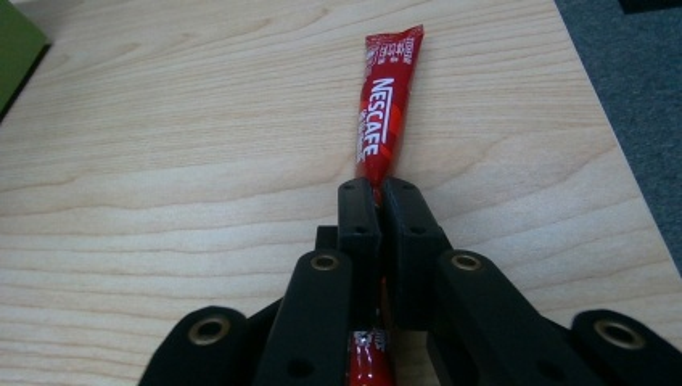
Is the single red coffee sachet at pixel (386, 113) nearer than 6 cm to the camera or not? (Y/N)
N.

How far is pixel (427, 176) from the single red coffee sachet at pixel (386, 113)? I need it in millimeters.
30

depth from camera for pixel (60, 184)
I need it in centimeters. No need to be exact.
16

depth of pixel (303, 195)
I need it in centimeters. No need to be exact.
13

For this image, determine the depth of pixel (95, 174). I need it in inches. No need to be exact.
6

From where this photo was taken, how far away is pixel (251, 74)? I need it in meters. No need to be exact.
0.18

